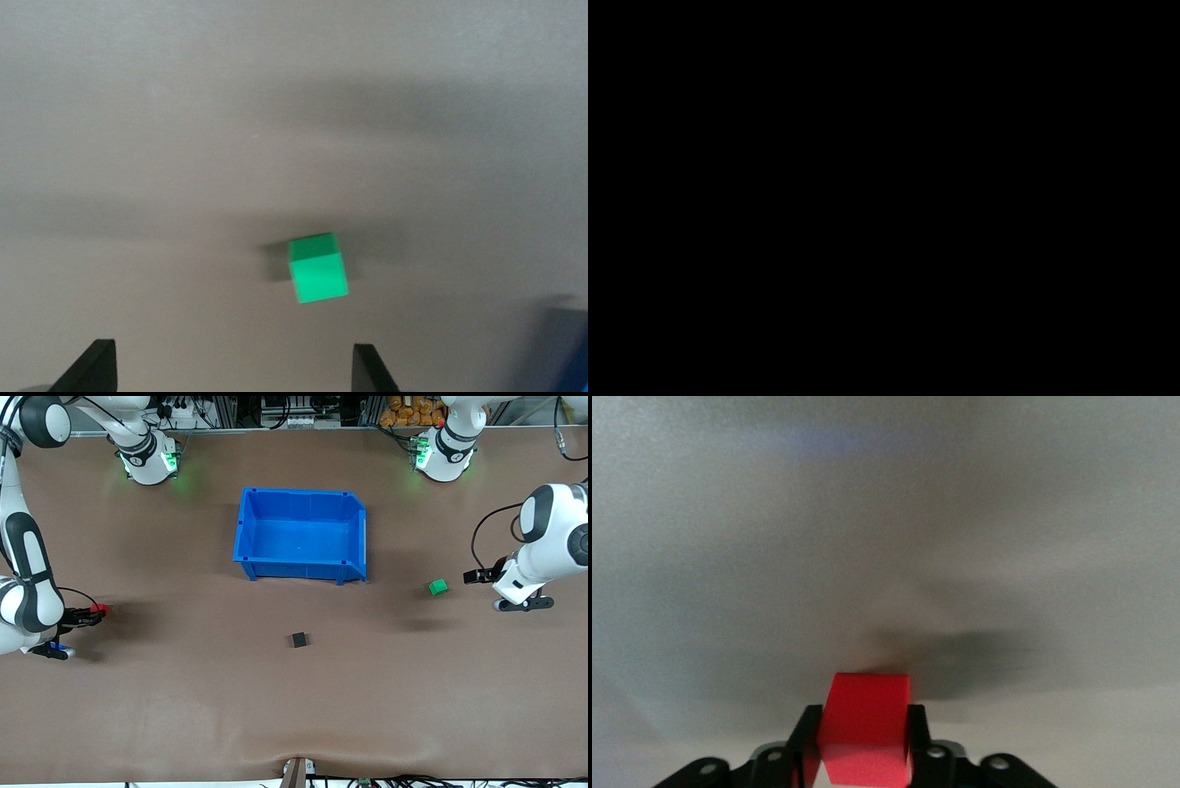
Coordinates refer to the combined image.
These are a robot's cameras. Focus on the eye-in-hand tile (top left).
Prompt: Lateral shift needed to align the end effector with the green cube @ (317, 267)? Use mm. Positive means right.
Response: 49

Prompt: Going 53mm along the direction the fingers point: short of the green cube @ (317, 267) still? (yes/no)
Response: Yes.

